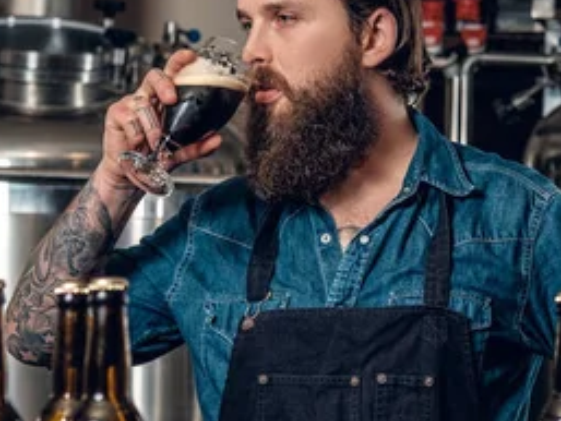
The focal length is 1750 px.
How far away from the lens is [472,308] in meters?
2.14

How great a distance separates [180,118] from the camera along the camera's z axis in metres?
1.93

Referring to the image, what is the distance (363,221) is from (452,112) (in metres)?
2.51

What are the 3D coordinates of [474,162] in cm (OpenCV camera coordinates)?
(25, -6, 228)

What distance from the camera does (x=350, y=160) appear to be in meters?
2.26

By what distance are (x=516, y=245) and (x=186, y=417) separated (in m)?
1.97

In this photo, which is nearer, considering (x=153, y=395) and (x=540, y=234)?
(x=540, y=234)

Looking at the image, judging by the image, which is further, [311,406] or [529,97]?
[529,97]

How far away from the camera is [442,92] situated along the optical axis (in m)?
5.36

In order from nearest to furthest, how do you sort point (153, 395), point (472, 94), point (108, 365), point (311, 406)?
point (108, 365)
point (311, 406)
point (153, 395)
point (472, 94)

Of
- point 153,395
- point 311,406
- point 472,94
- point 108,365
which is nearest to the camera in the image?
point 108,365

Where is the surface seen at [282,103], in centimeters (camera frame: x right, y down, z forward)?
(0, -14, 225)

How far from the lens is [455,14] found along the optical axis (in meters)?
4.81

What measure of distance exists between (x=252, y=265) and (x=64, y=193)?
1795 millimetres

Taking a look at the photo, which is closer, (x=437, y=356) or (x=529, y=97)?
(x=437, y=356)

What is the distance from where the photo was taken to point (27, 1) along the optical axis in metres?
4.61

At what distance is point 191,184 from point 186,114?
2084mm

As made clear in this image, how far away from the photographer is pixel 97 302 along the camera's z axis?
1.41 m

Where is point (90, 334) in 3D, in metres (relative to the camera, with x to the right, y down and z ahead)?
(-0.15, 0.10, 1.41)

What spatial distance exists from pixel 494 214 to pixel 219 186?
0.37 metres

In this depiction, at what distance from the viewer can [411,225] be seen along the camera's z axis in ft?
7.25

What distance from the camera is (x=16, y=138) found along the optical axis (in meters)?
3.96

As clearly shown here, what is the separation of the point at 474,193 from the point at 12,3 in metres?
2.64
